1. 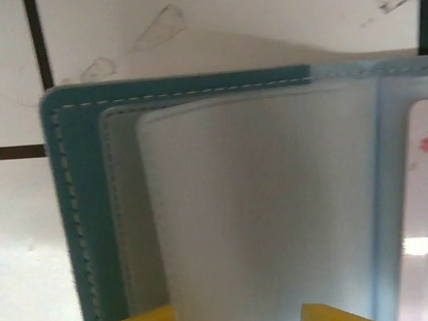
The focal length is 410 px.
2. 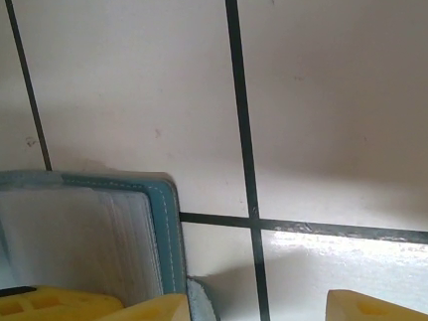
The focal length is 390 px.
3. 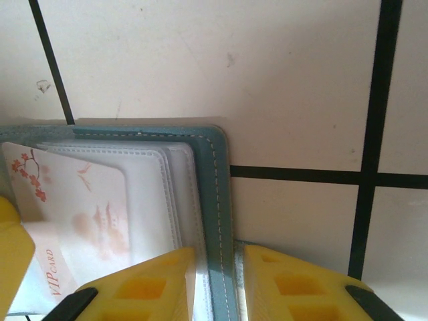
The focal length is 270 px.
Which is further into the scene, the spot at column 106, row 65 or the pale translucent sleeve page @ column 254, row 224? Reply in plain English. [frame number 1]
The spot at column 106, row 65 is more distant.
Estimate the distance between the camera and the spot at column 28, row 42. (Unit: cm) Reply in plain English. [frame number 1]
The depth is 11.6 centimetres.
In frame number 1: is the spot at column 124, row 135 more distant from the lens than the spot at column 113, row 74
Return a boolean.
false
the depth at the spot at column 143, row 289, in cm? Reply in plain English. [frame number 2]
Its depth is about 16.0 centimetres.
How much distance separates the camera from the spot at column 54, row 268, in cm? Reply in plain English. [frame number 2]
Somewhere near 18.6 centimetres.
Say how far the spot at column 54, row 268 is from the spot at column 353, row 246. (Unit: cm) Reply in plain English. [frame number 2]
Looks like 13.6 centimetres.
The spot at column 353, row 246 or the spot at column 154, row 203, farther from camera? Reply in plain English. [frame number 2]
The spot at column 154, row 203, by depth.
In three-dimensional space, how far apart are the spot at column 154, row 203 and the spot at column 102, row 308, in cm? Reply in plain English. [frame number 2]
Roughly 5.0 centimetres in a straight line.
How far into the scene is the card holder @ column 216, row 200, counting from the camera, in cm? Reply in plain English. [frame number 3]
Maybe 8.3 centimetres.
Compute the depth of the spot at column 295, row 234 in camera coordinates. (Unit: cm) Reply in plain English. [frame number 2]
Approximately 12.9 centimetres.
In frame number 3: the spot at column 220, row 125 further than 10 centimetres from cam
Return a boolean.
false
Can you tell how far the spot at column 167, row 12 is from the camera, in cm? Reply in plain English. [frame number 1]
10.6 centimetres.
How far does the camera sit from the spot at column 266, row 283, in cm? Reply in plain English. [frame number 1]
I'd say 9.6 centimetres.
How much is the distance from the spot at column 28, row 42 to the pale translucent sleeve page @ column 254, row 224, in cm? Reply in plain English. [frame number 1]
The distance is about 7.9 centimetres.
